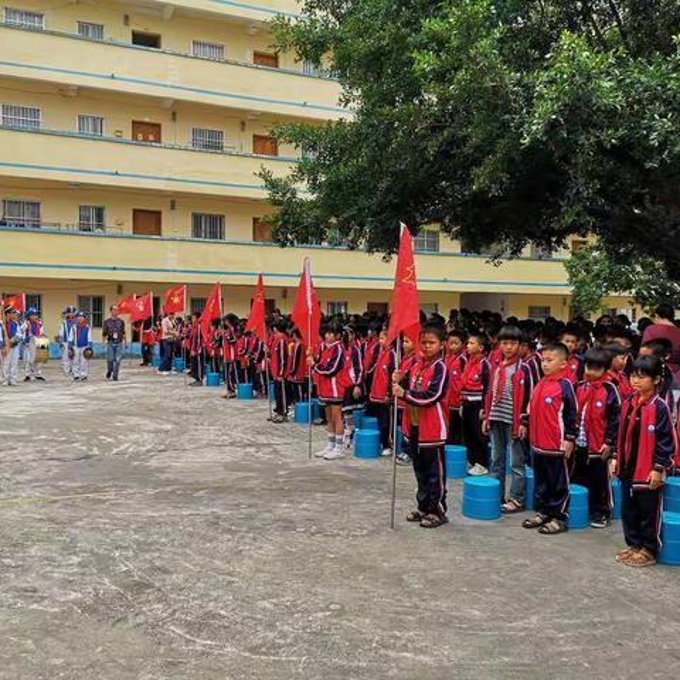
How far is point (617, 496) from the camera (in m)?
6.941
